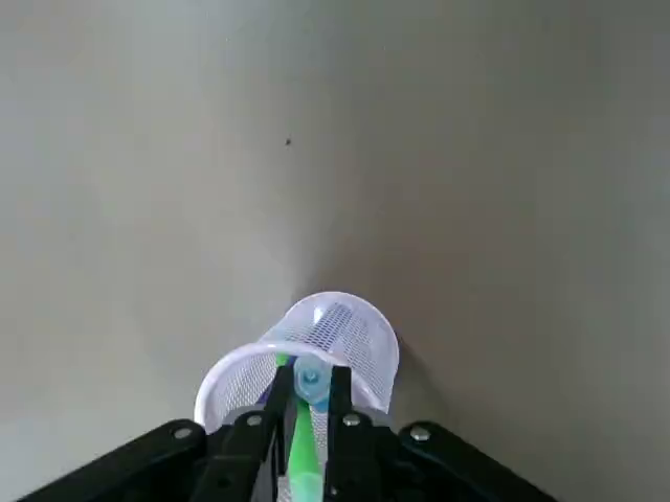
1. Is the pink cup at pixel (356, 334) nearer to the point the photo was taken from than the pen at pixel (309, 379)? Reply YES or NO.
NO
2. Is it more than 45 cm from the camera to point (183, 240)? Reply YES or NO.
NO
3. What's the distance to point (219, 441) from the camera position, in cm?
That's 10.1 cm.
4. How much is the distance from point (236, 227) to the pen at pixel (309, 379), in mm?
Just about 139 mm.
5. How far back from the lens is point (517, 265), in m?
Looks like 0.233 m.
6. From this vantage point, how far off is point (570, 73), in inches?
8.2 in from the camera.
